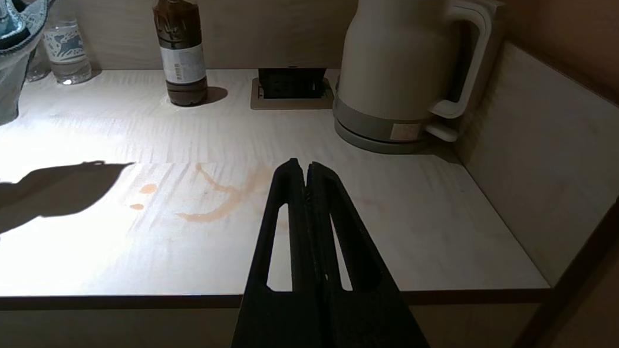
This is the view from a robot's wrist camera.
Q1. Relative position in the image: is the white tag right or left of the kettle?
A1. left

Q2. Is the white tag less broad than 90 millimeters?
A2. yes

